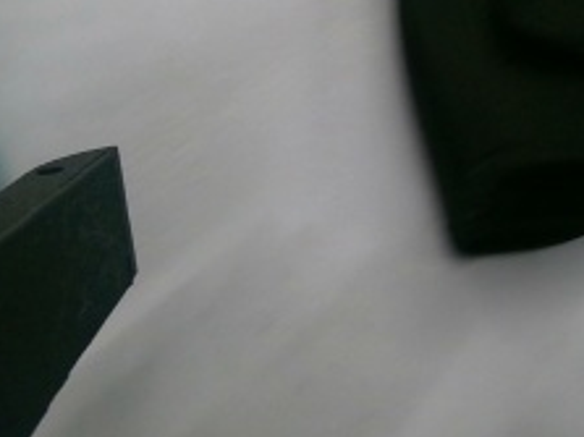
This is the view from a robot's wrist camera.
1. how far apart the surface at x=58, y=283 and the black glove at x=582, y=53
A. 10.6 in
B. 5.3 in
B.
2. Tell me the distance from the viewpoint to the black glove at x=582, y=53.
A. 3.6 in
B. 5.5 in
B.
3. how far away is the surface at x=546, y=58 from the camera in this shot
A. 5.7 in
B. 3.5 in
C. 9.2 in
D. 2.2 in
A.
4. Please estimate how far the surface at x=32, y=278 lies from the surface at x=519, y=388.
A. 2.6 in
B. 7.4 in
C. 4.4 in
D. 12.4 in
C.
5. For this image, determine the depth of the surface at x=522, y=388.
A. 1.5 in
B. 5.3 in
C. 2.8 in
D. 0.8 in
B.
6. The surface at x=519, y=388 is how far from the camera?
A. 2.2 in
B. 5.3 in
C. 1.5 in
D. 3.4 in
B.
